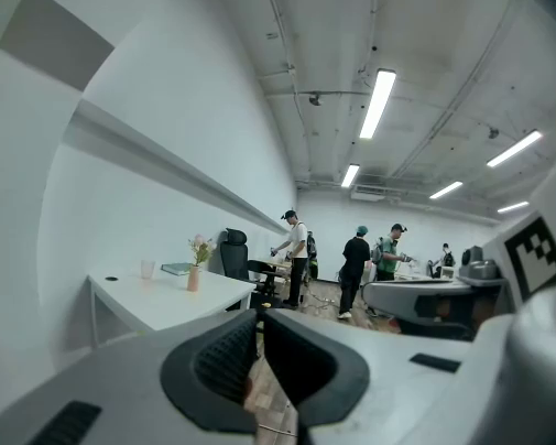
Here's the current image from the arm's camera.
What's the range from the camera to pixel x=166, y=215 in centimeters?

98.0

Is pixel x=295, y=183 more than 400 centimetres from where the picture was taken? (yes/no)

Yes

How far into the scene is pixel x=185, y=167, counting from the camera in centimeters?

102.4

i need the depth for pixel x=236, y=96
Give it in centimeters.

136.0

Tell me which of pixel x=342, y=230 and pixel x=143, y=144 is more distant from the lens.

pixel x=342, y=230

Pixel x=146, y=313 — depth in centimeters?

41.7

